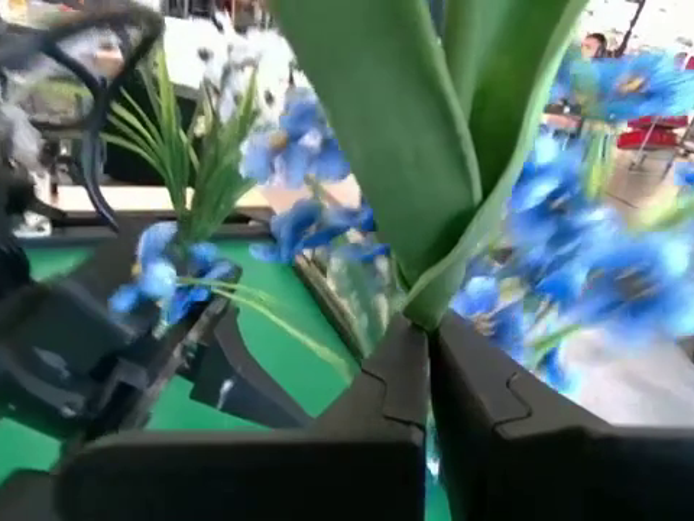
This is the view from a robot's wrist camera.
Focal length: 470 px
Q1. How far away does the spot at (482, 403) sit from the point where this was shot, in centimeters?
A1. 6.5 cm

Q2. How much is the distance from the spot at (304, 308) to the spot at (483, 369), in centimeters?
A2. 51.0 cm

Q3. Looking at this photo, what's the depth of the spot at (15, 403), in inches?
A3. 7.7 in

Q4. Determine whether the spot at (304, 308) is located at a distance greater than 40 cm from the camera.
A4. yes

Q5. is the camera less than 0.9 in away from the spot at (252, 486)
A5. no

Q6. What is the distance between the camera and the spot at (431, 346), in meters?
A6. 0.089 m

